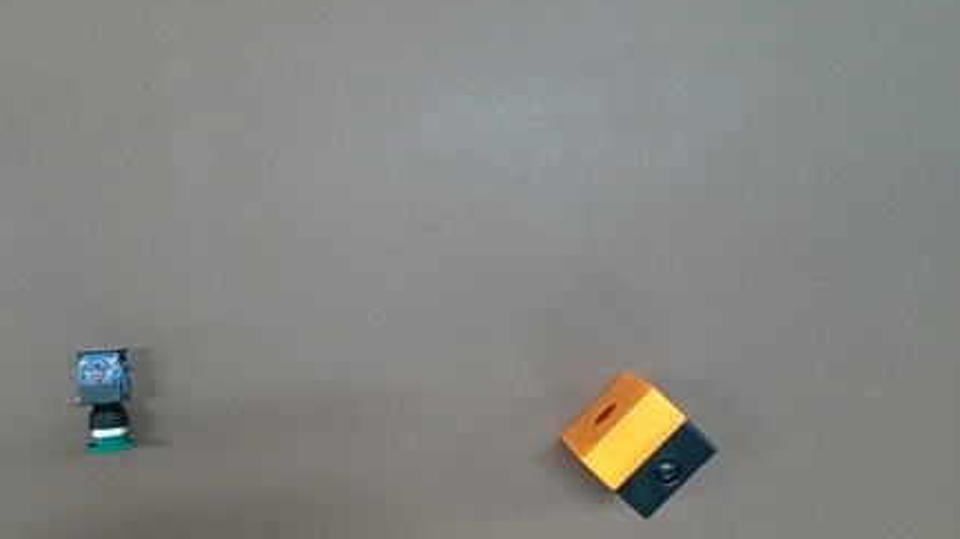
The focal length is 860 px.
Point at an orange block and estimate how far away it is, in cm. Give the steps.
Position in the image: (628, 420)
Edge pixels: (586, 465), (660, 391)
Size in pixels = sqrt((660 - 586)^2 + (465 - 391)^2) = 105 px
Real size: about 7.1 cm
Depth = focal length * real size / size in pixels = 860 * 7.1 / 105 = 58.2 cm
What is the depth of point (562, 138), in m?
0.639
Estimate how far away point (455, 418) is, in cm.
66.9
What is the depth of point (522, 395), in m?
0.664
